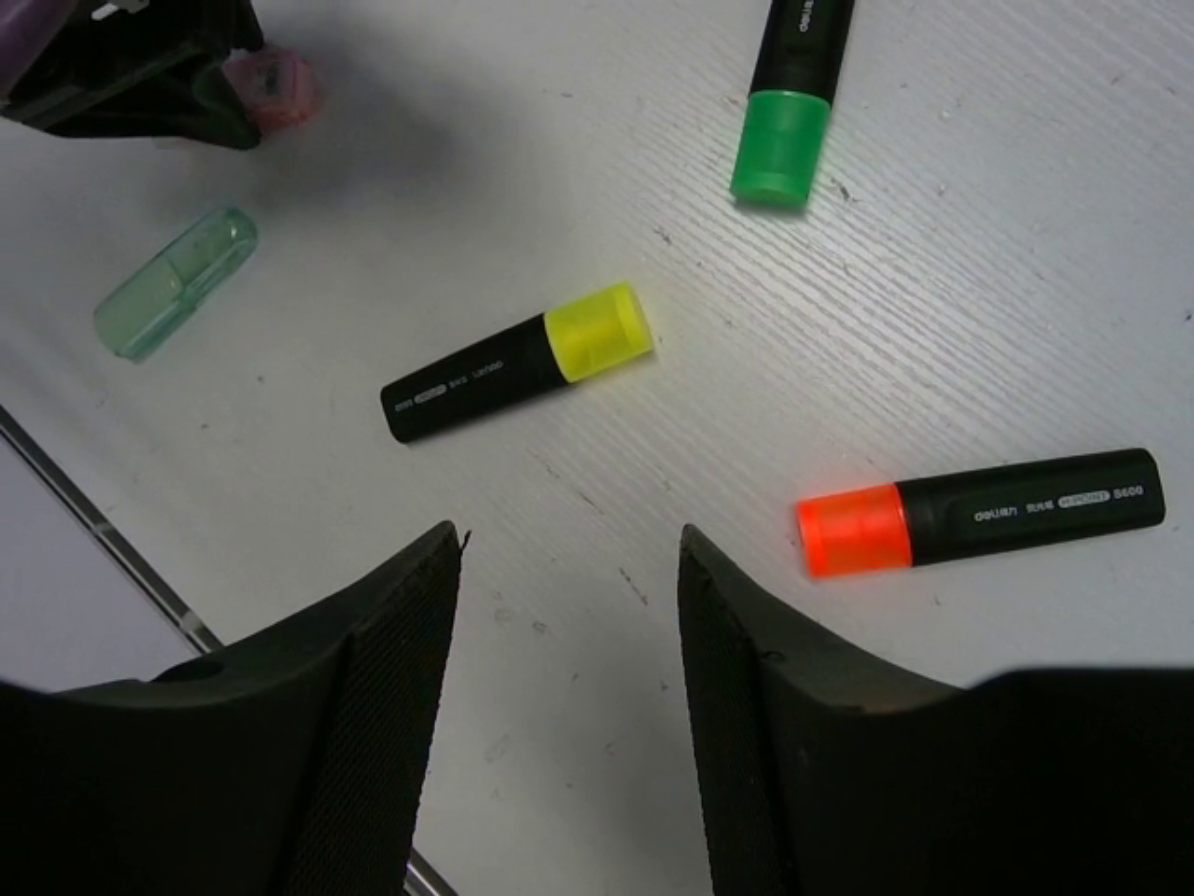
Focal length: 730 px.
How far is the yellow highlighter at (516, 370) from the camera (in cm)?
26.4
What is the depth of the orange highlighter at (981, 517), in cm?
22.5
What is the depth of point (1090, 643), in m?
0.23
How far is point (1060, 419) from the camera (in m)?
0.23
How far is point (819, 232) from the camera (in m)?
0.25
